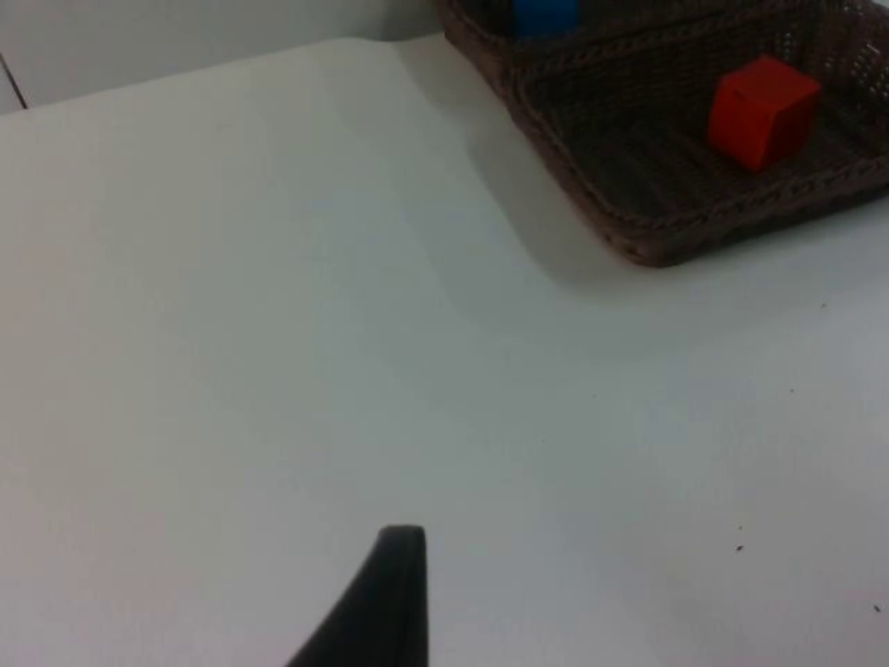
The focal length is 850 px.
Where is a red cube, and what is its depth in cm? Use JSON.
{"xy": [760, 113], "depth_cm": 55.8}
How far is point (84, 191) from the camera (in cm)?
62.7
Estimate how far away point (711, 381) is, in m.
0.491
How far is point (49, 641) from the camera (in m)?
0.408
